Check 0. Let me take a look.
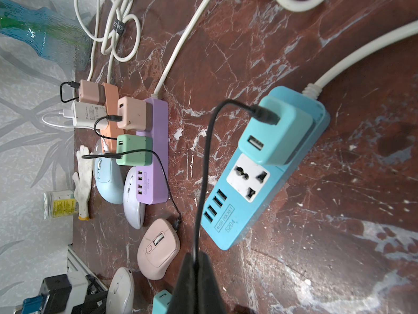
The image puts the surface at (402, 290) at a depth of 14.0 centimeters.
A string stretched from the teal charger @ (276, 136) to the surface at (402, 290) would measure 14.1 centimeters.
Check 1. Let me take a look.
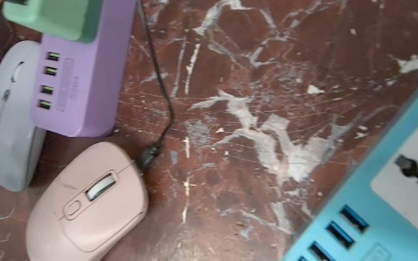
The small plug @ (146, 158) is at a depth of 22.9 centimeters.
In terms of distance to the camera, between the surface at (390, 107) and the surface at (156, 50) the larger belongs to the surface at (156, 50).
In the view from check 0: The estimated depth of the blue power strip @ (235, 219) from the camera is 18.5 centimeters.
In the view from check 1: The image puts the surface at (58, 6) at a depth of 18.2 centimeters.
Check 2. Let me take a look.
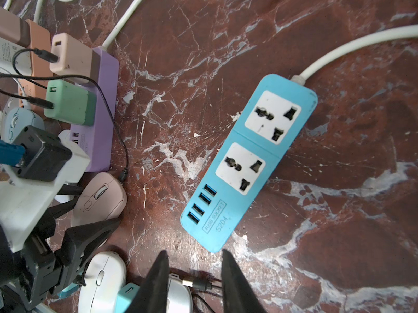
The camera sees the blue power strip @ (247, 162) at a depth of 16.2 centimeters.
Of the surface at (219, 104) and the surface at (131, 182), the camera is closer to the surface at (219, 104).
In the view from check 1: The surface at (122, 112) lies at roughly 24.3 centimeters from the camera.
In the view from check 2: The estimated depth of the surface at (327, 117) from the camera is 17.4 centimeters.
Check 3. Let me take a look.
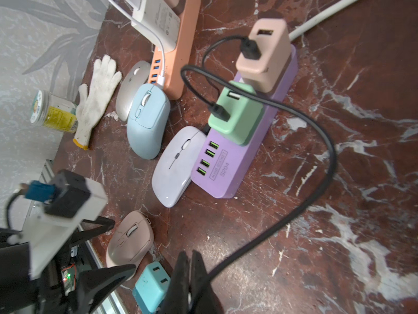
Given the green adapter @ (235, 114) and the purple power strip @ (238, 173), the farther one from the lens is the purple power strip.
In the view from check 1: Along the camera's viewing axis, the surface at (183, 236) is 22.4 centimeters out.
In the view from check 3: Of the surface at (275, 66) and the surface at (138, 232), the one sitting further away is the surface at (138, 232).
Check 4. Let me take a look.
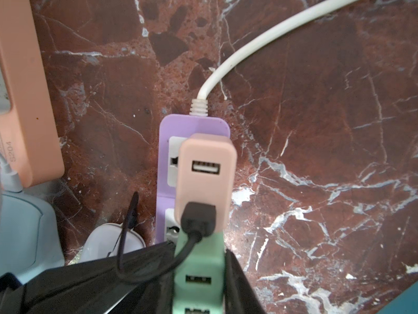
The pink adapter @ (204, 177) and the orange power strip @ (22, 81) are 16.3 centimeters apart.
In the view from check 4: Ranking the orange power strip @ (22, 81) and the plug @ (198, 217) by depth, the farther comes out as the orange power strip.
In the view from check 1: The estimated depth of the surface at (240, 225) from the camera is 20.8 centimeters.
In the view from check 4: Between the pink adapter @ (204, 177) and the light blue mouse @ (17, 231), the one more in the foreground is the pink adapter.
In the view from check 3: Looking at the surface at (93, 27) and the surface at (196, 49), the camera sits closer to the surface at (196, 49).
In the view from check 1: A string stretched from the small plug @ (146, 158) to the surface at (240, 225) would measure 7.4 centimeters.
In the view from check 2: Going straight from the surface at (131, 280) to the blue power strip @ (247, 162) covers 21.6 centimeters.
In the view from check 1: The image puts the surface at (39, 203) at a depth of 23.5 centimeters.
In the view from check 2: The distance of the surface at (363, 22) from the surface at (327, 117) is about 8.1 centimeters.
